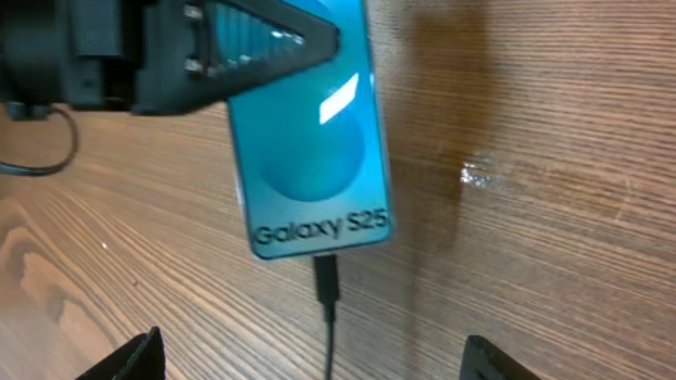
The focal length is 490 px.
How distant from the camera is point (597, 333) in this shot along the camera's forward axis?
0.21 metres

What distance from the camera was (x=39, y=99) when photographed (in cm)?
19.3

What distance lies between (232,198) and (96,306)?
22.7 centimetres

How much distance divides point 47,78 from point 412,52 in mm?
182

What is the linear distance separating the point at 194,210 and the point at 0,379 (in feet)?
1.56

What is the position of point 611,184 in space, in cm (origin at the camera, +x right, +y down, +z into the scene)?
(11.6, -0.3, 21.1)

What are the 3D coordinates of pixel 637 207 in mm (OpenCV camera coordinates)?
(123, 7, 205)

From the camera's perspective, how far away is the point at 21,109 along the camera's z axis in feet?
0.66

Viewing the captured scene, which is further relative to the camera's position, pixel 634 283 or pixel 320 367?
pixel 320 367

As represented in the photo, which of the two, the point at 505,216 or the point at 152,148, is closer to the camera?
the point at 505,216

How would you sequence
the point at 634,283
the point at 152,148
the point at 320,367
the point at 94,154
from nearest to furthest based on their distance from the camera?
the point at 634,283 < the point at 320,367 < the point at 152,148 < the point at 94,154

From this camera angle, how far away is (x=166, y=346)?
39.6 centimetres

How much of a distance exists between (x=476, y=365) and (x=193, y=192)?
12.95 inches

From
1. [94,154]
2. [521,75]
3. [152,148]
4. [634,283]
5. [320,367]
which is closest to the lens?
[634,283]

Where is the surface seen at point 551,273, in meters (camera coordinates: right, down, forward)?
(0.096, 0.038, 0.223)

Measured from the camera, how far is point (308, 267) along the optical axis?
1.010 ft

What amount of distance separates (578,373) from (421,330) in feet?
0.24

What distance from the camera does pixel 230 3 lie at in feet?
0.61

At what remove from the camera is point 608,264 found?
0.21m

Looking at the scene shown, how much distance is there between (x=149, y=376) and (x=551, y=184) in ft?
0.64

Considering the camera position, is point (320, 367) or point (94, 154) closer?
point (320, 367)

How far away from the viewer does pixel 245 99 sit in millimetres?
209

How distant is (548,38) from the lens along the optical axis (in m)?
0.23
